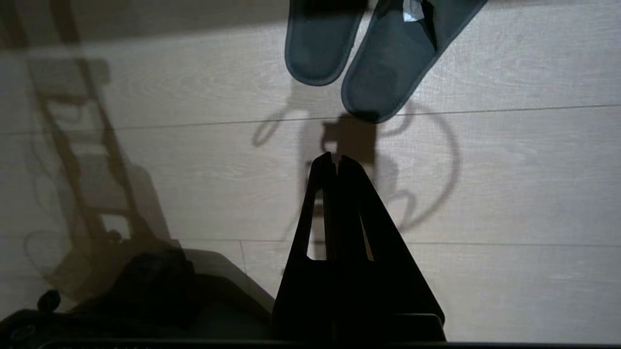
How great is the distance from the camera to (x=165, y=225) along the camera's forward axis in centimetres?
52.8

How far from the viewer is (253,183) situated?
476mm

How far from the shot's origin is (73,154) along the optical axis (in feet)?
1.648

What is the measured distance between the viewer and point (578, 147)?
0.391 metres

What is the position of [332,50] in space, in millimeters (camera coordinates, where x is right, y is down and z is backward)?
(24, -149, -378)

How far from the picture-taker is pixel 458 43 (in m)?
0.367

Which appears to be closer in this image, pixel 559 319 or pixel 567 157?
pixel 567 157

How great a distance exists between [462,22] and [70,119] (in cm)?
56.6

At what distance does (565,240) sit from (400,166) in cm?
25.9

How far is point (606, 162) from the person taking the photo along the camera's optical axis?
392mm

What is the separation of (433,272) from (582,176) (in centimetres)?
23.6

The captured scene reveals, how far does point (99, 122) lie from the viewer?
0.475 meters

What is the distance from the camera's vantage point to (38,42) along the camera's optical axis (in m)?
0.441

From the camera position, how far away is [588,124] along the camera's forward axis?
0.379 m

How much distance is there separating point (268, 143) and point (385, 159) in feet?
0.544

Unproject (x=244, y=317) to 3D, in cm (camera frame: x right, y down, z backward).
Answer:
(-11.7, 24.6, -53.2)

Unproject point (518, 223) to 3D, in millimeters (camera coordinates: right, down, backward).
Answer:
(291, 69, -438)

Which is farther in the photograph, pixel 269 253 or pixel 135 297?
pixel 269 253

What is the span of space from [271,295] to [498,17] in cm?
52.6

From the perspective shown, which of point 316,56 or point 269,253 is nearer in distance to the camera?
point 316,56

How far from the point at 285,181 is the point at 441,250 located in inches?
10.21
